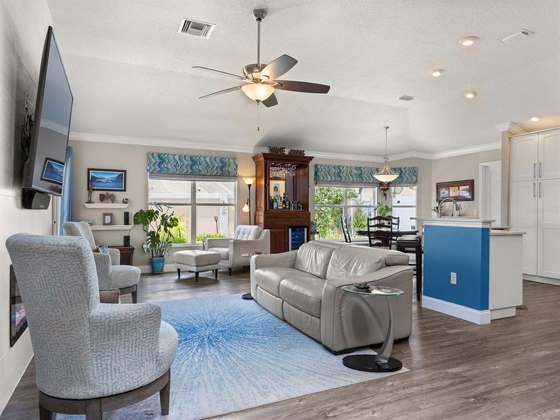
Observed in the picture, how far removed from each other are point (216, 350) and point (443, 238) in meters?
2.78

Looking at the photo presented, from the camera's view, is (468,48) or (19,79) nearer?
(19,79)

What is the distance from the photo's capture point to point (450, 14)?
145 inches

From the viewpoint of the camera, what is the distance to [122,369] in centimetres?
177

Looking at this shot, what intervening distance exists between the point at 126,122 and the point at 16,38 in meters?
3.99

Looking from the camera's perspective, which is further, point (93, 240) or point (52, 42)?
point (93, 240)

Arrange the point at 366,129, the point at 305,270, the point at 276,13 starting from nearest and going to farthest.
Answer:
the point at 276,13
the point at 305,270
the point at 366,129

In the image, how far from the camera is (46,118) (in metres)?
2.41

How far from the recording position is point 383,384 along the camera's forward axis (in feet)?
8.16

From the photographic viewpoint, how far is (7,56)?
2129 mm

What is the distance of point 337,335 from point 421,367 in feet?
2.12

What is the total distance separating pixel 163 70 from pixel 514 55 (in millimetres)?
4519

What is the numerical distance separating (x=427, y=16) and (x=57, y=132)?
11.5 ft

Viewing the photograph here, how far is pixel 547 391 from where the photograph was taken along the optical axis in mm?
2402

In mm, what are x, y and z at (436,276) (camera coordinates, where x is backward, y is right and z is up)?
(-4297, 1809, -765)

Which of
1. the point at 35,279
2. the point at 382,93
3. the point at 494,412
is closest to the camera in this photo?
the point at 35,279

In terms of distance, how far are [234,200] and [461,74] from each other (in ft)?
14.9

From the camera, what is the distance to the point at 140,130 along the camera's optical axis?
653 centimetres

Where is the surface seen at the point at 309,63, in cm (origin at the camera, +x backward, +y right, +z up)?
(-475, 38, 187)

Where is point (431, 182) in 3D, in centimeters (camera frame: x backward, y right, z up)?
(-873, 355, 65)

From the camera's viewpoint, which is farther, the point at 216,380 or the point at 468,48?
the point at 468,48

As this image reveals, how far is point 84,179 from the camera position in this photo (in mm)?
6348

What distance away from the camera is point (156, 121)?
6273 millimetres
